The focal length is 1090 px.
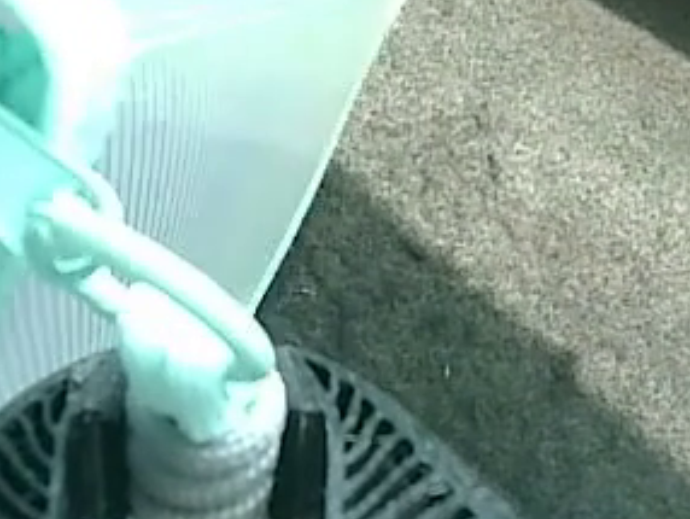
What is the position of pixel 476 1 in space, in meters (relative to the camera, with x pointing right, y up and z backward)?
(0.042, 0.082, -0.351)

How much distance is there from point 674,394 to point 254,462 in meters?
0.236

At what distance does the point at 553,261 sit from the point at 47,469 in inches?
9.69

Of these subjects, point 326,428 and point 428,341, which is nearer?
point 326,428

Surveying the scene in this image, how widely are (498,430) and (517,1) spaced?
0.442 ft

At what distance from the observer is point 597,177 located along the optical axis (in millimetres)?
344

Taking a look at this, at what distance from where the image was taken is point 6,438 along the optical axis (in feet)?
0.367

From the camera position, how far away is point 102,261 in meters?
0.114

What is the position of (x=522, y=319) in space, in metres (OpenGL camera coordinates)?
(0.052, -0.018, -0.332)

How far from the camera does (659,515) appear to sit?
1.067ft

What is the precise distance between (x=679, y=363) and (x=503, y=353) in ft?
0.170

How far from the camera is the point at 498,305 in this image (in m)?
0.332

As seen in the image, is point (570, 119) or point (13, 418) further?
point (570, 119)

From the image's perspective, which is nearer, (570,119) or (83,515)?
(83,515)

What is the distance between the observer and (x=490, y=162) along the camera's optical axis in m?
0.340

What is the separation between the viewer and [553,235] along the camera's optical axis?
1.111 ft

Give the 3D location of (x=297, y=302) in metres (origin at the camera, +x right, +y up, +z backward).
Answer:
(-0.014, -0.013, -0.322)

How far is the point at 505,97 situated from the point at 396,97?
3.4 centimetres

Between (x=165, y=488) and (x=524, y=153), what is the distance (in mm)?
241

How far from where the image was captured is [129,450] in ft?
0.395

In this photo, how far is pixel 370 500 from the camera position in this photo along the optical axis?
107 millimetres
